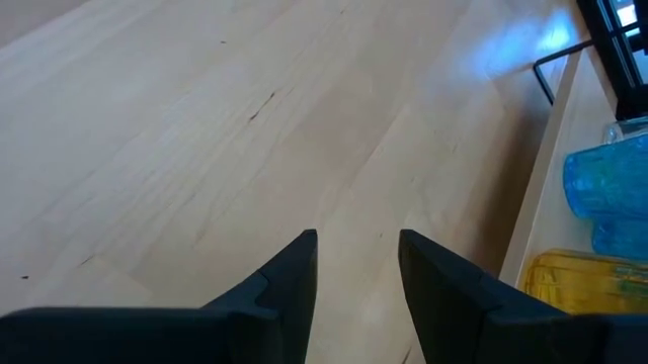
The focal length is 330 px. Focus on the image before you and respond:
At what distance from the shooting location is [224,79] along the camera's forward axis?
15.5 cm

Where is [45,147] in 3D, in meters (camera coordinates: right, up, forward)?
(-0.100, 0.014, 0.115)

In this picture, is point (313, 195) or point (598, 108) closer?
point (313, 195)

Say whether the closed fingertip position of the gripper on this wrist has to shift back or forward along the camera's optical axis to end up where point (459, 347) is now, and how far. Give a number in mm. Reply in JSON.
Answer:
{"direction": "back", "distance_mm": 43}

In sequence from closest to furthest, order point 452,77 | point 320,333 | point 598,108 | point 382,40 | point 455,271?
point 455,271
point 320,333
point 382,40
point 452,77
point 598,108

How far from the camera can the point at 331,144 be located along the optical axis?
0.19m

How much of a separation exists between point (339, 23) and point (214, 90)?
96mm

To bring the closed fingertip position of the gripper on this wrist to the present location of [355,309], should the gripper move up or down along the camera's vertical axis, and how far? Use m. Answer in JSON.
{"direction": "down", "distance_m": 0.052}

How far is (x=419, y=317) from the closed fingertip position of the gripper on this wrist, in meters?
0.03

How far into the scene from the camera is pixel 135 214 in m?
0.13

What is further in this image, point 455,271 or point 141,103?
point 141,103

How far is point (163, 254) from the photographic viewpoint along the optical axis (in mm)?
133

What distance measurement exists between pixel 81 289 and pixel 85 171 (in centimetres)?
4.3

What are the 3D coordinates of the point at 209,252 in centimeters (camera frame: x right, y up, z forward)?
(-5.2, -2.9, 14.3)

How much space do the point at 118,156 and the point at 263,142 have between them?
0.206ft

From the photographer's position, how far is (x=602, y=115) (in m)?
0.34

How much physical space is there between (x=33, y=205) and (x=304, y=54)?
0.458 ft

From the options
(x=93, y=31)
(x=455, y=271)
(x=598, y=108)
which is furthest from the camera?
(x=598, y=108)

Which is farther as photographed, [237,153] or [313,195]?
[313,195]

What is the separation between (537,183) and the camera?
0.809 ft

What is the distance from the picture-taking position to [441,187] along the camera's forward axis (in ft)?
0.80

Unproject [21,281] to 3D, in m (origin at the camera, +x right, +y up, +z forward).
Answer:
(-0.102, -0.032, 0.108)

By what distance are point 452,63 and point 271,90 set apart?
0.17 metres

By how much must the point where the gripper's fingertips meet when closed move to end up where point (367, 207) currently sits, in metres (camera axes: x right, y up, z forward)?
(0.014, 0.006, 0.090)

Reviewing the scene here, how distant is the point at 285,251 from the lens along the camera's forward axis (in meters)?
0.09

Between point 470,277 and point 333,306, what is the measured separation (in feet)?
0.39

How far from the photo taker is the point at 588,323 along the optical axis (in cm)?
3.8
